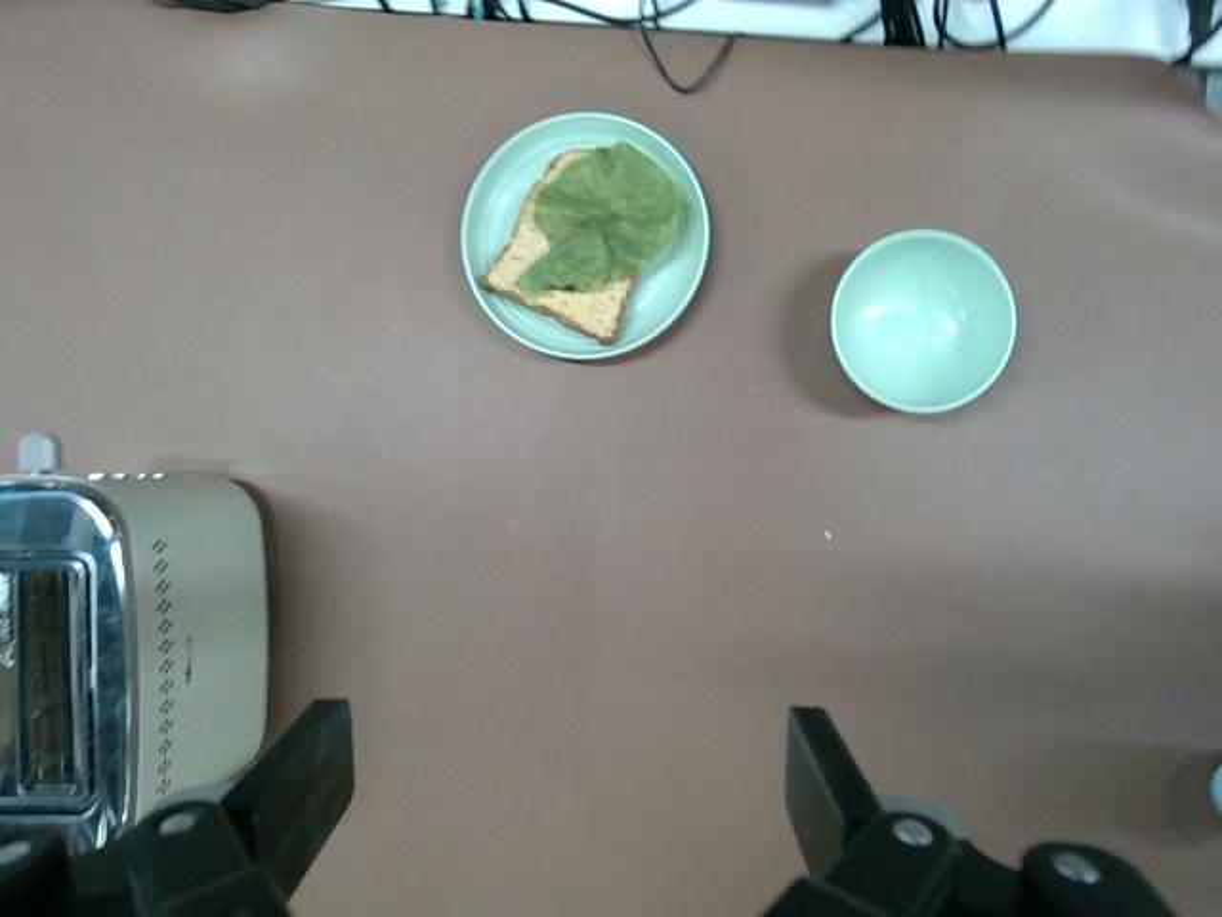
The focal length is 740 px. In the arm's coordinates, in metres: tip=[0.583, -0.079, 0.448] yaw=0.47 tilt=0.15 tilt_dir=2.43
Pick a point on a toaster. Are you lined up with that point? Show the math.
Toaster: at (134, 572)
Spot straight below the gripper: (638, 569)
Gap right in the picture ≈ -0.313 m
Gap up in the picture ≈ 0.015 m
Picture right, in the arm's axes = (cos(yaw), sin(yaw)) = (cos(0.47), sin(0.47)) = (0.892, 0.453)
Picture up, in the arm's axes = (-sin(yaw), cos(yaw)) = (-0.453, 0.892)
Move = gap right · picture right + gap up · picture up = -0.313 · (0.892, 0.453) + 0.015 · (-0.453, 0.892) = (-0.286, -0.128) m
Target = tip + move = (0.583, -0.079) + (-0.286, -0.128) = (0.297, -0.207) m
Distance to move = √((-0.286)² + (-0.128)²) = 0.313 m
Lined up (within 0.02 m)? 0.313 ≥ 0.02, so no
